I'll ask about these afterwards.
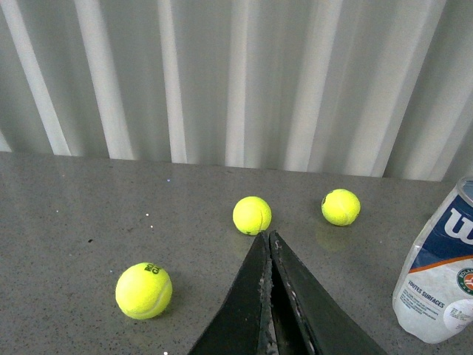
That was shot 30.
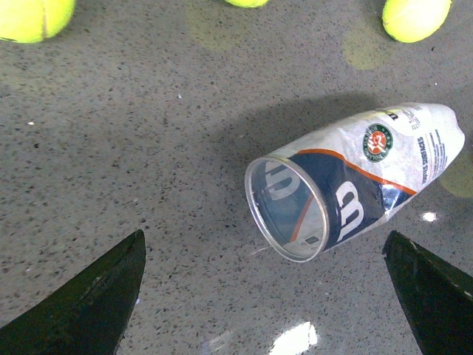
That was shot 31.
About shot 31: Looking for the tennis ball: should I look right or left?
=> right
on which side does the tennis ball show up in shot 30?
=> left
